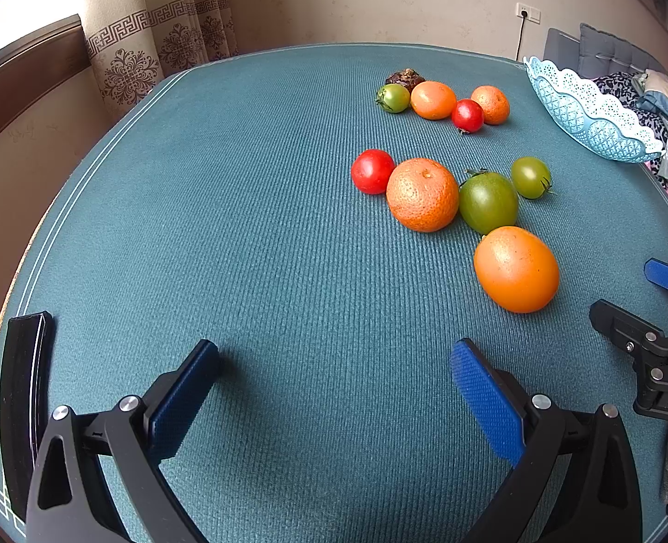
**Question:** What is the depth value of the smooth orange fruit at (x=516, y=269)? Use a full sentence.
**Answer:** From where the picture was taken, the smooth orange fruit at (x=516, y=269) is about 10.1 cm away.

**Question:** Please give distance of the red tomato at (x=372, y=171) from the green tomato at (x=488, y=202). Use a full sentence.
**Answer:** In the real scene, the red tomato at (x=372, y=171) and the green tomato at (x=488, y=202) are separated by 6.3 cm, point to point.

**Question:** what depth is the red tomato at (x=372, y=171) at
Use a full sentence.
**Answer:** Looking through the camera, the red tomato at (x=372, y=171) is about 14.6 cm away.

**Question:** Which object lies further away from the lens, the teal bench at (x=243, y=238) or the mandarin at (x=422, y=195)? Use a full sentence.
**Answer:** Of the pair the teal bench at (x=243, y=238) and the mandarin at (x=422, y=195), the one farther out is the teal bench.

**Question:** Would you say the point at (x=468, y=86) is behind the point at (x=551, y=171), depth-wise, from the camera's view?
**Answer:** yes

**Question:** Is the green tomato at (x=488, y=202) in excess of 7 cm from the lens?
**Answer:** yes

